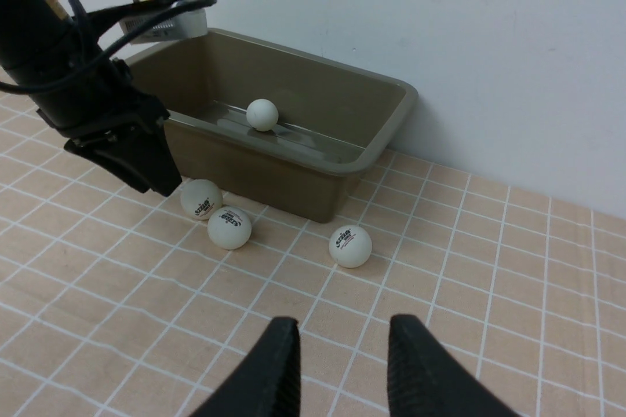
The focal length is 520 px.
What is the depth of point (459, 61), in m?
0.594
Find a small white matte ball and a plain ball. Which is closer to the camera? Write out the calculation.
Small white matte ball: at (200, 193), depth ≈ 50.3 cm
Plain ball: at (262, 113), depth ≈ 64.6 cm
Comparison: 50.3 < 64.6
Closer to the camera: small white matte ball
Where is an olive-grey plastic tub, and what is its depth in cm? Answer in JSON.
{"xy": [293, 167], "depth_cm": 48.7}
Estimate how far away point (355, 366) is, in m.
0.412
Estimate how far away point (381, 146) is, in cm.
50.2
